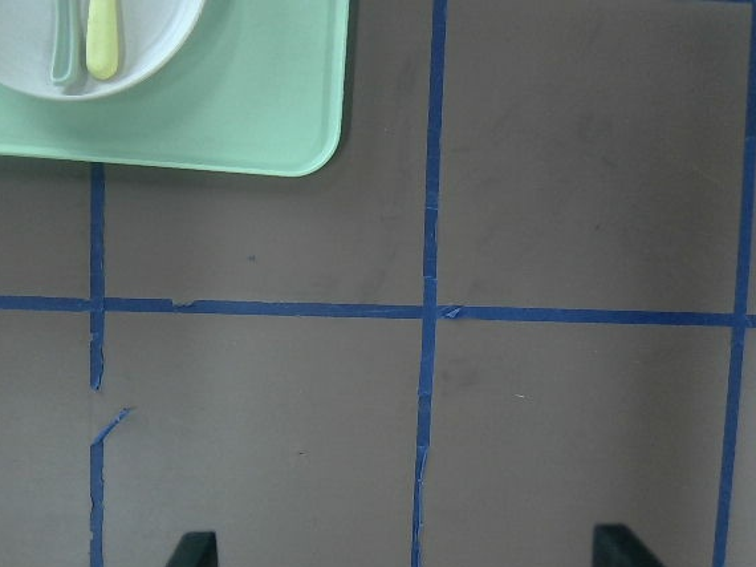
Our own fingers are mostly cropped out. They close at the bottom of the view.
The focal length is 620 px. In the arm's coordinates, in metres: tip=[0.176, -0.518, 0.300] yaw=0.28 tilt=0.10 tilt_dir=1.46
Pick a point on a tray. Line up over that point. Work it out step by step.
Tray: at (248, 98)
Spot straight below the gripper: (360, 393)
Gap right in the image ≈ -0.075 m
Gap up in the image ≈ 0.215 m
Image right, in the arm's axes = (cos(yaw), sin(yaw)) = (cos(0.28), sin(0.28)) = (0.961, 0.276)
Image up, in the arm's axes = (-sin(yaw), cos(yaw)) = (-0.276, 0.961)
Move = gap right × image right + gap up × image up = -0.075 × (0.961, 0.276) + 0.215 × (-0.276, 0.961) = (-0.131, 0.186) m
Target = tip + move = (0.176, -0.518) + (-0.131, 0.186) = (0.045, -0.332) m
Distance to move = √((-0.131)² + 0.186²) = 0.228 m
Already lined up (within 0.02 m)? 0.228 ≥ 0.02, so no
